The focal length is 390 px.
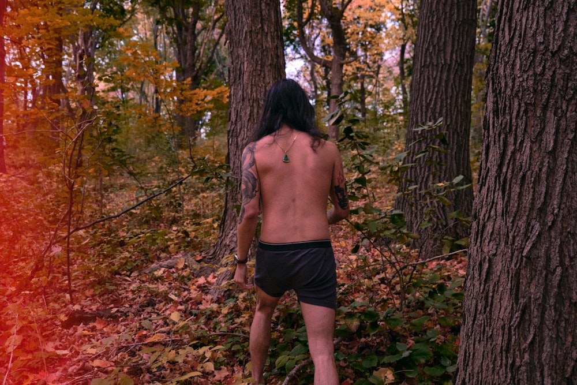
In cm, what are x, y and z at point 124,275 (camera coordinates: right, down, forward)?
(-218, 110, 517)

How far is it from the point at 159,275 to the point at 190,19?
474 inches

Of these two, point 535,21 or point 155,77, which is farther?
point 155,77

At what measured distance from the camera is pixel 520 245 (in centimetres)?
171

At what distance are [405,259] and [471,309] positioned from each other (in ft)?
5.03

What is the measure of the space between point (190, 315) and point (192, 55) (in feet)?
35.8

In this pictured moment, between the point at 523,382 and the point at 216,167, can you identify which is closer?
the point at 523,382

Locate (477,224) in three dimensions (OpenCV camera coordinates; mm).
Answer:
(940, 158, 1939)

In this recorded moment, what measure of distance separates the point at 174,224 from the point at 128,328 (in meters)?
3.23

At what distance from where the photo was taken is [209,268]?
4.72 m

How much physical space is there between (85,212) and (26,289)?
11.2 feet

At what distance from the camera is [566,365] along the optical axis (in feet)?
5.38

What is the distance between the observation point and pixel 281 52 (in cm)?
429

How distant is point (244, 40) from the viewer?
4129 mm

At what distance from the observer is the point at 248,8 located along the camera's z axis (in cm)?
412

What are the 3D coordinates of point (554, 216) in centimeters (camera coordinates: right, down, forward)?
(111, 10, 163)

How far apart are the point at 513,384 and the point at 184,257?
4.16m

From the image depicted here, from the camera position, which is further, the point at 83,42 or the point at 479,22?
the point at 479,22

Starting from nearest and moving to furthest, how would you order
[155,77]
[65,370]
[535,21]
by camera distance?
[535,21] → [65,370] → [155,77]

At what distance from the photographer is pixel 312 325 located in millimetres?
2281

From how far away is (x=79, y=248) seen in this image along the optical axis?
5492 millimetres

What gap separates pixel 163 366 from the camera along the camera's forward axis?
3154 mm

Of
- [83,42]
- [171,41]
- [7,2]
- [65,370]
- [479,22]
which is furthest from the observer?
[479,22]
